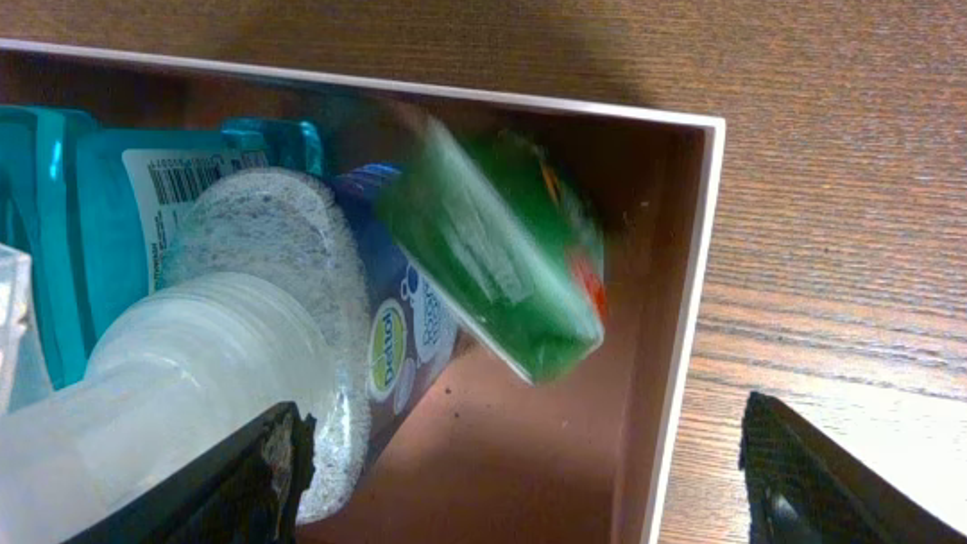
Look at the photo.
lateral gap from the gripper to the green packet (cm; positive means right):
-0.3
lateral gap from the gripper to the container at (x=520, y=464) (cm; count right as positive):
0.7
approach-axis distance from the fingertips to the container at (x=520, y=464) (cm):
9.5
the container at (x=520, y=464) vert. offset from the tool axis, wrist cam (cm; count up as positive):
-10.9
the green packet axial distance ahead of gripper (cm):
4.3
